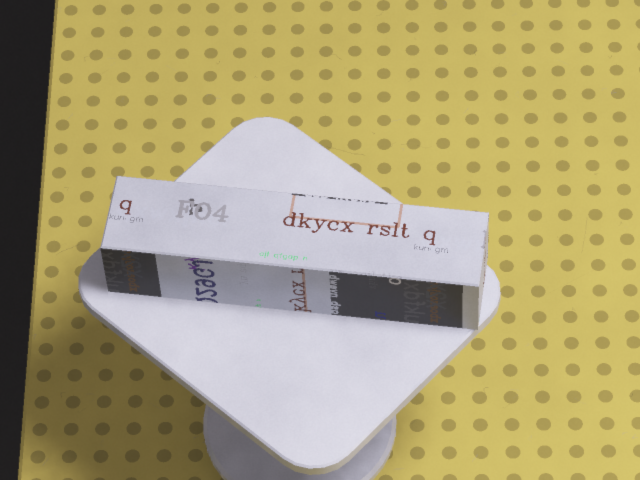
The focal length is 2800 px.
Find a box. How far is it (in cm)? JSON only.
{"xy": [296, 252], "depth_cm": 129.1}
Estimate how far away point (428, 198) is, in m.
1.517
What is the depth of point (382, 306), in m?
1.304
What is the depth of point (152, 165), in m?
1.536
